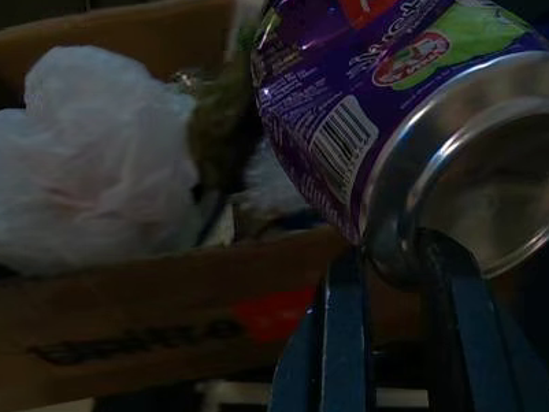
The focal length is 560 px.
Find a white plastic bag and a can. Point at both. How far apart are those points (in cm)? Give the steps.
White plastic bag: at (70, 182), depth ≈ 32.8 cm
Can: at (418, 107), depth ≈ 10.3 cm
Offset across the image ≈ 17.6 cm
Depth offset = 32.8 - 10.3 = 22.5 cm
Straight-line distance = √(offset across the image² + depth offset²) = √(17.6² + 22.5²) = 28.6 cm
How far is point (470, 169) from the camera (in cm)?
11.1
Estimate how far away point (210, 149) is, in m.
0.39
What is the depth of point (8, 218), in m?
0.32
